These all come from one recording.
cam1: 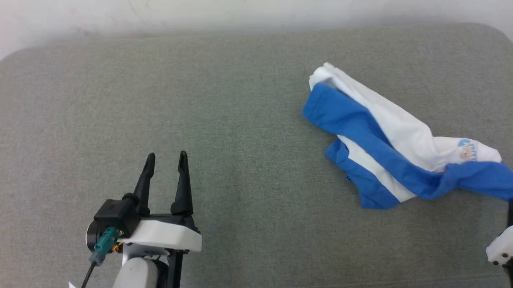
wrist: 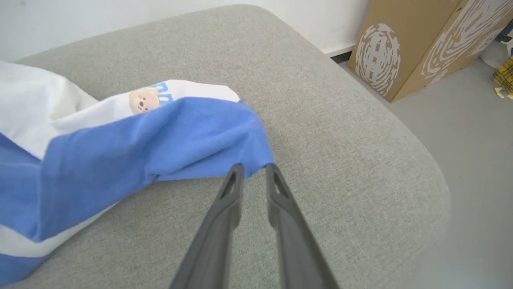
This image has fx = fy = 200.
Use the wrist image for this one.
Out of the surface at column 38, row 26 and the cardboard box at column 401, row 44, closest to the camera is the surface at column 38, row 26.
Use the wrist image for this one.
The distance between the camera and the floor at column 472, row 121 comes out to 67 cm.
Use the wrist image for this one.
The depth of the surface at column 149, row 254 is 14 cm.
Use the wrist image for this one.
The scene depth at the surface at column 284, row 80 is 24 cm.
